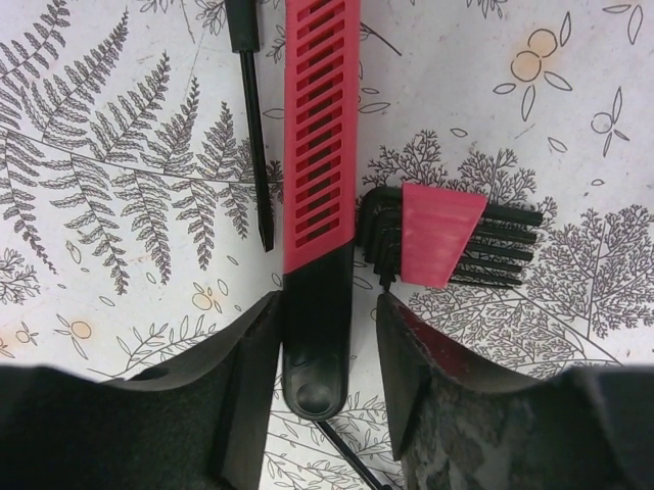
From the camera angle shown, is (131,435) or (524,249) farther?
(524,249)

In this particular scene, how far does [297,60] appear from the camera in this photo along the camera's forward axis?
0.12 meters

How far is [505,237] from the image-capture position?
135mm

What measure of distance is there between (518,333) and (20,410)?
0.15 metres

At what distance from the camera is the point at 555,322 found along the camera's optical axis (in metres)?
0.15

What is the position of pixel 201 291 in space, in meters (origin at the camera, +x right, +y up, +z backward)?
(-0.050, -0.016, -0.157)

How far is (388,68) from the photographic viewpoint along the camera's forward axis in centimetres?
13.0

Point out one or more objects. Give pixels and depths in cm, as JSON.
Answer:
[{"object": "red-and-black slotted tool handle", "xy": [322, 153], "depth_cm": 12.3}, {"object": "thin black screwdriver shaft", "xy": [253, 123], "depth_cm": 13.3}, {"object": "red holder", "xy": [441, 245], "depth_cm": 13.5}]

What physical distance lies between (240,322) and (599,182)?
126 millimetres

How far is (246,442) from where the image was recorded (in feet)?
0.28

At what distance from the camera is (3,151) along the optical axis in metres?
0.15

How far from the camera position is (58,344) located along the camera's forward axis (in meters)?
0.17

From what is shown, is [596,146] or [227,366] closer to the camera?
[227,366]

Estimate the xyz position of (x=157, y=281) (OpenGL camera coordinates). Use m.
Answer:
(-0.068, -0.012, -0.157)

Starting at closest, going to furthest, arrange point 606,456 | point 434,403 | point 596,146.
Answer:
point 606,456 → point 434,403 → point 596,146

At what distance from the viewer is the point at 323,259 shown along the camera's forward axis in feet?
0.43

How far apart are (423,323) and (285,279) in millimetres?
49
